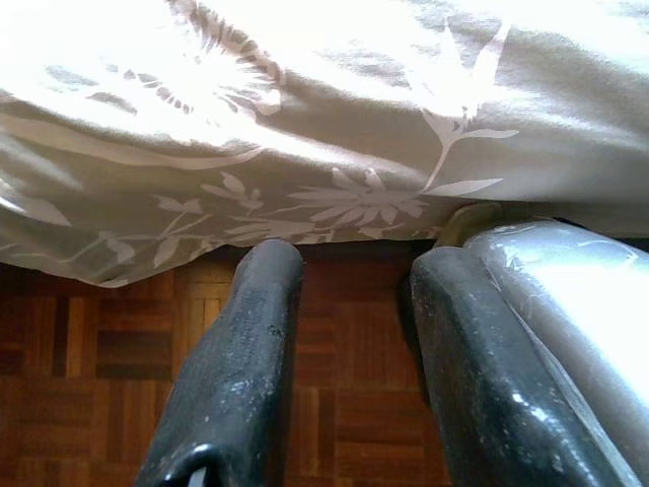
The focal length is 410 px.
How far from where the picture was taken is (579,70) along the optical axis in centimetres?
17.6

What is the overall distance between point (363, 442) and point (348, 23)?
0.626m

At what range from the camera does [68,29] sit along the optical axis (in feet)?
0.663

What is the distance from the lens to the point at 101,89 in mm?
199

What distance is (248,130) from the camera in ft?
0.661

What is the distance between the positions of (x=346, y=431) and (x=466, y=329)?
0.653 metres

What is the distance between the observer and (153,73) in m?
0.198

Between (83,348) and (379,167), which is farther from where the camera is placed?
(83,348)

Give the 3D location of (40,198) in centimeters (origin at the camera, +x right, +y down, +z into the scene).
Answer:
(-17.4, -2.3, 24.7)

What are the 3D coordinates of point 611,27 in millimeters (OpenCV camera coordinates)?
(119, -87, 174)

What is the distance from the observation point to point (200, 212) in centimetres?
27.3

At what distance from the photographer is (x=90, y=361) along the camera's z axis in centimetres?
69.7

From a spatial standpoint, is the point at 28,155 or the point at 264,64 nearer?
the point at 264,64

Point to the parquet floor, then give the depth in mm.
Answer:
(80, 354), 700 mm

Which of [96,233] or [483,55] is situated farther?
[96,233]

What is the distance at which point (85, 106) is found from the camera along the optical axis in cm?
19.9

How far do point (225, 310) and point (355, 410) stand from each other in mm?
639
